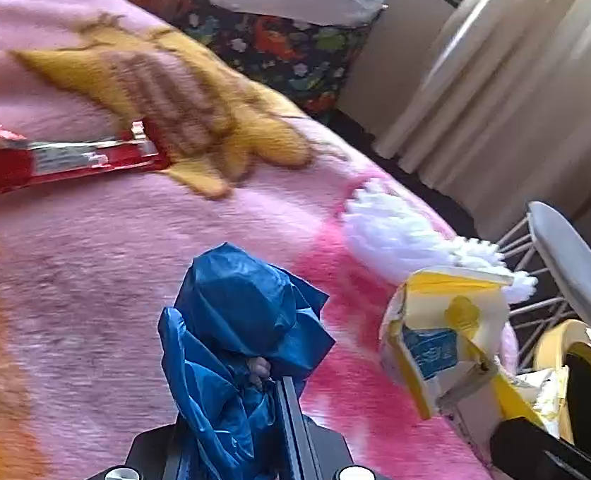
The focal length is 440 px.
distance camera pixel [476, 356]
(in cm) 12.2 cm
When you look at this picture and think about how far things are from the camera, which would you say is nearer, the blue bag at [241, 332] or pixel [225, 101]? the blue bag at [241, 332]
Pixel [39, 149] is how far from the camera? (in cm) 14.5 cm
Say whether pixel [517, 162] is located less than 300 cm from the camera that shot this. yes
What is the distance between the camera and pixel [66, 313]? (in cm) 13.1 cm
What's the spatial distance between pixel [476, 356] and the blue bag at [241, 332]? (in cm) 7.2 cm
